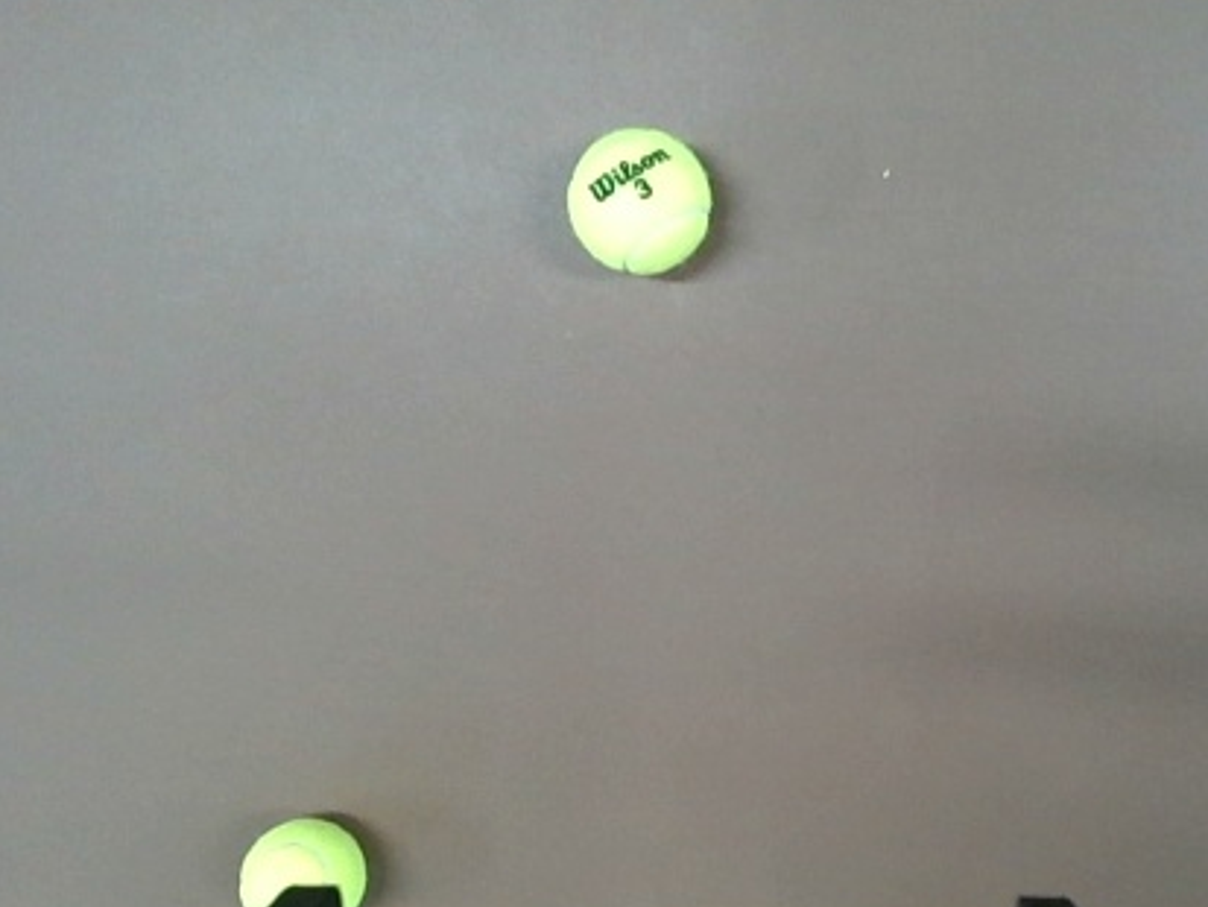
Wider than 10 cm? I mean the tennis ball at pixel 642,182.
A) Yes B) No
B
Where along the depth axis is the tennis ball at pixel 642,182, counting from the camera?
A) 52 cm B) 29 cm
A
